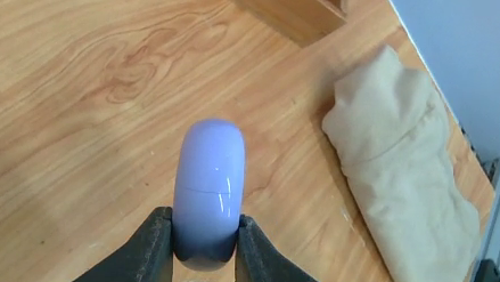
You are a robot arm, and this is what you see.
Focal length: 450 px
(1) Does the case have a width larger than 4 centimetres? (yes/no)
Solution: no
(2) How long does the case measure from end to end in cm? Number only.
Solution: 4.4
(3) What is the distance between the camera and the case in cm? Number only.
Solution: 12.3
